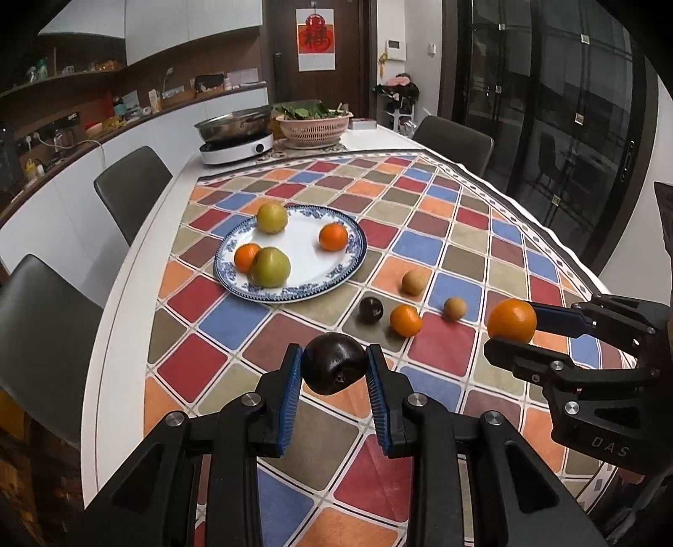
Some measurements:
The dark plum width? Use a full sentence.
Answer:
The real width of the dark plum is roughly 2.9 centimeters.
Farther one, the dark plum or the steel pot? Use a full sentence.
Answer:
Of the dark plum and the steel pot, the one with the larger depth is the steel pot.
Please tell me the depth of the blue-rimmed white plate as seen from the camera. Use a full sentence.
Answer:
The z-distance from the camera to the blue-rimmed white plate is 33.1 centimeters.
